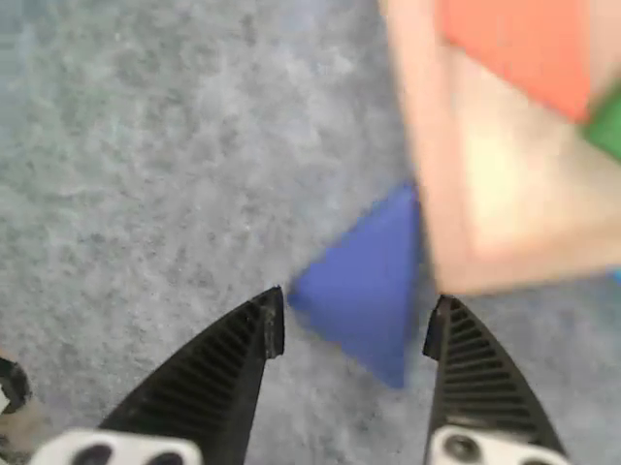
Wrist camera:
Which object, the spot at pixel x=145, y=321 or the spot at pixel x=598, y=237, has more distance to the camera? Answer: Of the spot at pixel x=145, y=321 and the spot at pixel x=598, y=237, the camera is farther from the spot at pixel x=145, y=321.
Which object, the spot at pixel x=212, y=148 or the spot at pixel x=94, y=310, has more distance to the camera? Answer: Of the spot at pixel x=212, y=148 and the spot at pixel x=94, y=310, the camera is farther from the spot at pixel x=94, y=310.
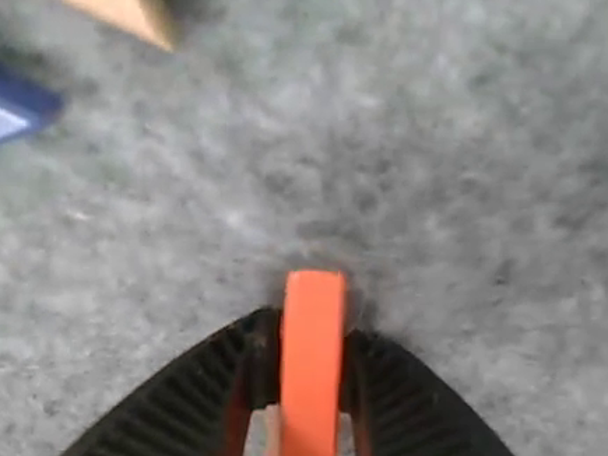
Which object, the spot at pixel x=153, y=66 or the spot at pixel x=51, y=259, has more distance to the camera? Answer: Of the spot at pixel x=153, y=66 and the spot at pixel x=51, y=259, the camera is farther from the spot at pixel x=51, y=259.
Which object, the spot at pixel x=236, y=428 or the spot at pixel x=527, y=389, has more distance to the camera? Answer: Of the spot at pixel x=236, y=428 and the spot at pixel x=527, y=389, the camera is farther from the spot at pixel x=527, y=389.
